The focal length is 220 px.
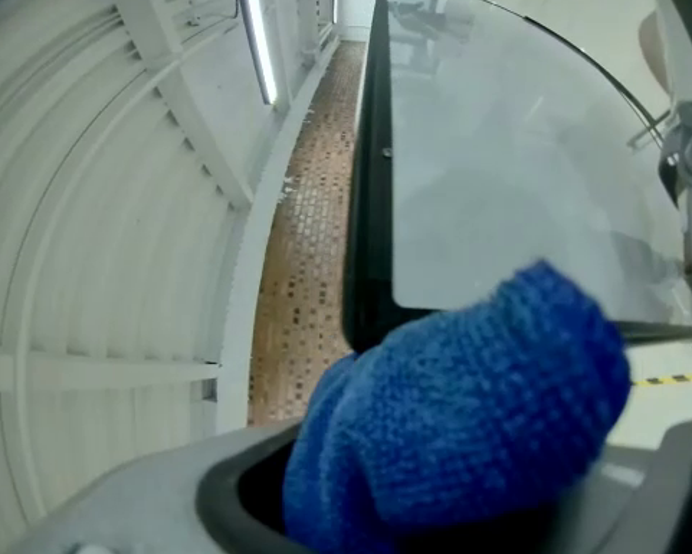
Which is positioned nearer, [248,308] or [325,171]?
[248,308]

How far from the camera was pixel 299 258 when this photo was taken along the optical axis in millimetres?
1518

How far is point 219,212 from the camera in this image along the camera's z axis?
60.47 inches

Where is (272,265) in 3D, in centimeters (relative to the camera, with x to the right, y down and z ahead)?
(-50.6, -8.7, 148.4)

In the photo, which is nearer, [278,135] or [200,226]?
[200,226]

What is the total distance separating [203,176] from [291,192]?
2.232ft

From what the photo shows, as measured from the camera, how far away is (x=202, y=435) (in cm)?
100.3

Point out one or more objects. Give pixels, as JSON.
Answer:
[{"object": "blue cloth", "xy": [469, 420]}]

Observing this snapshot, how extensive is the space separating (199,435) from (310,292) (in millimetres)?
1179

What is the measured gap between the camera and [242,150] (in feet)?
5.78

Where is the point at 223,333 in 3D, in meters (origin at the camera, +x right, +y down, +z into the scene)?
(-0.795, 0.338, 1.277)

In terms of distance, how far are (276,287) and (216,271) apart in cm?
48.0

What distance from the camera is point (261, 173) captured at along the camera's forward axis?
1.85m

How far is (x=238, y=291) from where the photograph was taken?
138.6 centimetres

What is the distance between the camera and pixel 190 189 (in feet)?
3.87

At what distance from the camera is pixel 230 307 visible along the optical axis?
1.34 metres

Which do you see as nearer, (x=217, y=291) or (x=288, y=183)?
(x=217, y=291)

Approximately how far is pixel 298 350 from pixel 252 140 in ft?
6.54
